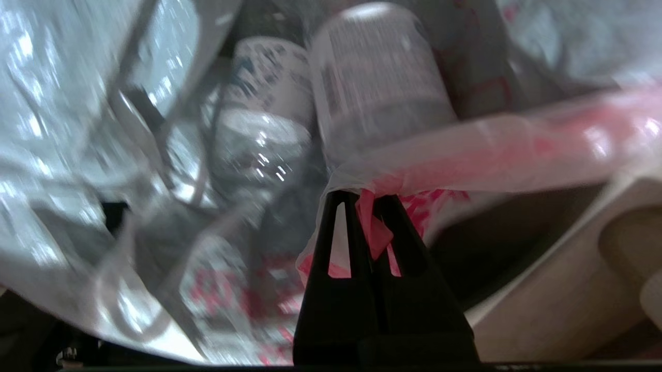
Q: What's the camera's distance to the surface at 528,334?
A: ~31.5 in
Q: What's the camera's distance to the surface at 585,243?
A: ~23.7 in
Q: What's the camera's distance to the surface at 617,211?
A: ~21.6 in
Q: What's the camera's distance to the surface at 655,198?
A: ~20.9 in
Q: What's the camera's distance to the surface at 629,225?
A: ~20.8 in
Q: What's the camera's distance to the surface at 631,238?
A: ~20.5 in
